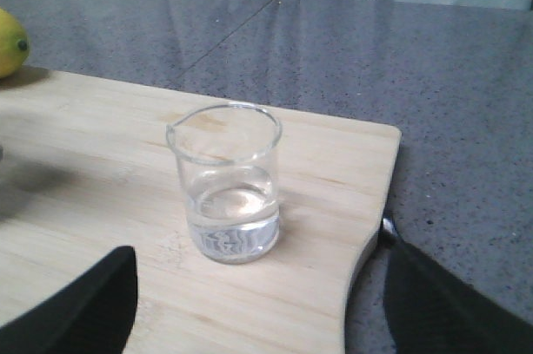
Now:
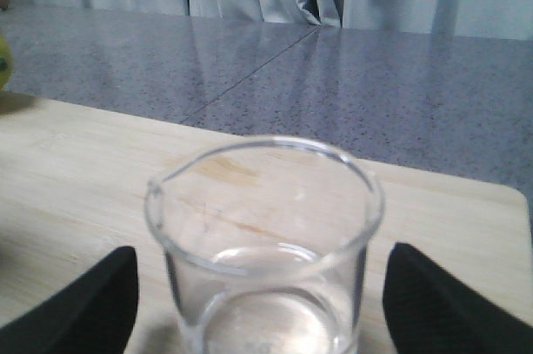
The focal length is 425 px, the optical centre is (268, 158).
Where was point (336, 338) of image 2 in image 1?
[265, 207]
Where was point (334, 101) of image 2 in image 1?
[287, 65]
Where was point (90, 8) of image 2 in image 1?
out of view
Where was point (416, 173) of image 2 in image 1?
[334, 119]
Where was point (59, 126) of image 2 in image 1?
[74, 93]
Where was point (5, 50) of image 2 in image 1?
[23, 33]
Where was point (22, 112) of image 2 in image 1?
[41, 82]
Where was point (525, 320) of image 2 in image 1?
[375, 198]
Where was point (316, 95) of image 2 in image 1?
[273, 60]
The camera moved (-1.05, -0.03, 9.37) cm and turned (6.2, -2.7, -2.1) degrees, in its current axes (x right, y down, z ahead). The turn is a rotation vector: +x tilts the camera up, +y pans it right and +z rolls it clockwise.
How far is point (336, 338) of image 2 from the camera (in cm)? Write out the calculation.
In image 1: (265, 207)
Lens distortion: small
Without the rotation = (265, 207) rotated by (-6.2, 2.7, 2.1) degrees = (282, 255)
Disparity in y = 255 - 338 = -83 px
Pixels from centre = 255 - 158 = 97 px
Depth = (focal length * move down - pixels from centre * move ahead) / disparity = (425 * (-0.03) - 97 * 9.37) / (-83) = (-12.75 - 908.89) / (-83) = -921.64 / (-83) = 11.1 cm
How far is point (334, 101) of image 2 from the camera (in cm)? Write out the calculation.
In image 1: (287, 65)
Lens distortion: small
Without the rotation = (287, 65) rotated by (-6.2, 2.7, 2.1) degrees = (309, 113)
Disparity in x = 309 - 334 = -25 px
Pixels from centre = 309 - 268 = 41 px
Depth = (focal length * move right - pixels from centre * move ahead) / disparity = (425 * (-1.05) - 41 * 9.37) / (-25) = (-446.25 - 384.17) / (-25) = -830.42 / (-25) = 33.2 cm
